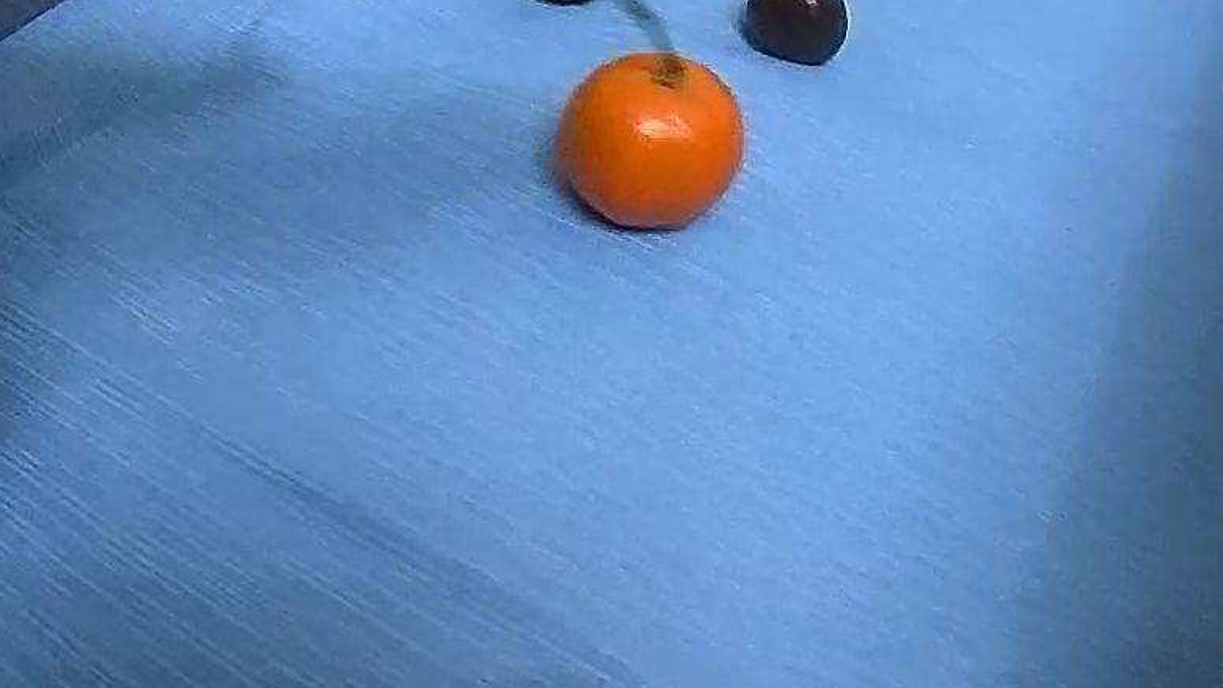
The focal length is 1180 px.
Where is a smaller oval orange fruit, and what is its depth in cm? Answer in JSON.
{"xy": [650, 124], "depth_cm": 22.1}
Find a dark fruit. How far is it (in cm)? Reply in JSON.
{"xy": [790, 18], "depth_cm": 27.6}
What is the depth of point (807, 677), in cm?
19.1
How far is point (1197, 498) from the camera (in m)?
0.22
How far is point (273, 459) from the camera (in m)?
0.20
